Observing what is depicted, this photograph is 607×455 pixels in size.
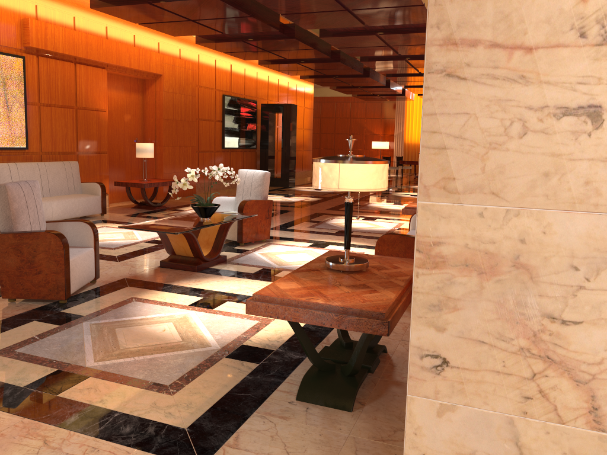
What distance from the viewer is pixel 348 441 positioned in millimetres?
2425

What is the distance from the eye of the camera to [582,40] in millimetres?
1346

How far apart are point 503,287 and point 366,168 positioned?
1.53m

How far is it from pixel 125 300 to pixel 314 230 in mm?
4190

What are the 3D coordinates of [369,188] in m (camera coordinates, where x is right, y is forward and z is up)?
(0.37, 2.95, 0.10)

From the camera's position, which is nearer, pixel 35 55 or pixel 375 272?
pixel 375 272

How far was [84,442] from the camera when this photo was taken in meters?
2.35

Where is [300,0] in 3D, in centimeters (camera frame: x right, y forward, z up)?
(-4, 717, 281)

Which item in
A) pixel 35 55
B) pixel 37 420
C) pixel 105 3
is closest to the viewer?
pixel 37 420

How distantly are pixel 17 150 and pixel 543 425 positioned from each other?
8.68 m

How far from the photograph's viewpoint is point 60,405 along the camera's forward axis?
2.67 meters

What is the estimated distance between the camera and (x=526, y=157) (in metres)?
1.42

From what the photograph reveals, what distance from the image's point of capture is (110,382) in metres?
2.94

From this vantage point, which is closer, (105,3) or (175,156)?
(105,3)

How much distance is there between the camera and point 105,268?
550 cm

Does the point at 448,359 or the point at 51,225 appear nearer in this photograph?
the point at 448,359

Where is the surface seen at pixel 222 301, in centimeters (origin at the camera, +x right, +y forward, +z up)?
(-69, 446, -81)

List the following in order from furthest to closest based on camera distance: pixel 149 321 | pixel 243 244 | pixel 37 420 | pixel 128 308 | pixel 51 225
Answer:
pixel 243 244 > pixel 51 225 > pixel 128 308 > pixel 149 321 > pixel 37 420

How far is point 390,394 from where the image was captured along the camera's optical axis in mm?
2889

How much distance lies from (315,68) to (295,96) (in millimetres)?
5274

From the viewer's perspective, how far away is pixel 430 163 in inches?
59.6

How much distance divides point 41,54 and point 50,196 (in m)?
2.34

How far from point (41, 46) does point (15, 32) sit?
1.33 ft
